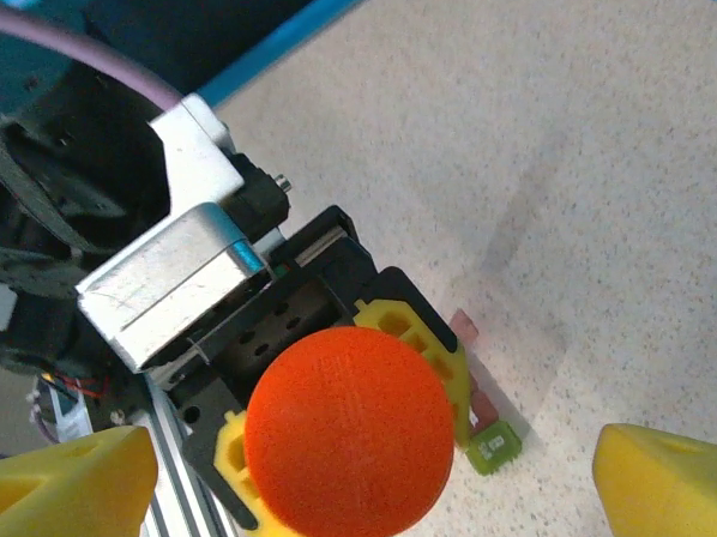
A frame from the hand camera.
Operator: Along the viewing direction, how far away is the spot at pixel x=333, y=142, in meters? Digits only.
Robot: 0.575
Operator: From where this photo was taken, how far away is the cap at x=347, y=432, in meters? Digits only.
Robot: 0.105
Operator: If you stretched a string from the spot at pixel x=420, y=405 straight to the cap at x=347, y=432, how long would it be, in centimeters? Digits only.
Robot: 1.8
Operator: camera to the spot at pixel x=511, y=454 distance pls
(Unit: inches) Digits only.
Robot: 14.1
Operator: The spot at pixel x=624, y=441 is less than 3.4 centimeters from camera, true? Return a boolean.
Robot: False
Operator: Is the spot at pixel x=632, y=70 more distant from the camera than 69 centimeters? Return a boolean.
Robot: False
